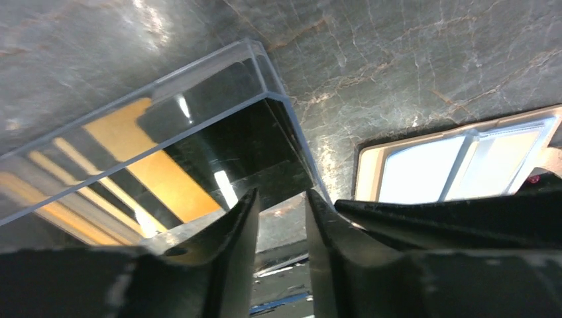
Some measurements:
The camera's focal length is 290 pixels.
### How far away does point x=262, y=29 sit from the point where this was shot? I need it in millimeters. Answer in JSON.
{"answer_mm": 134}

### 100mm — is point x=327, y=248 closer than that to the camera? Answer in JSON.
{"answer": true}

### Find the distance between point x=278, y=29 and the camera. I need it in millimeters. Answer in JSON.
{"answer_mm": 135}

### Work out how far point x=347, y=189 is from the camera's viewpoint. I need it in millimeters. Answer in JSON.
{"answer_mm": 217}

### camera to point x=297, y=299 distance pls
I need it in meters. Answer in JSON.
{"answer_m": 0.31}

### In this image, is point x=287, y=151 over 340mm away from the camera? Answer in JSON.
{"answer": false}

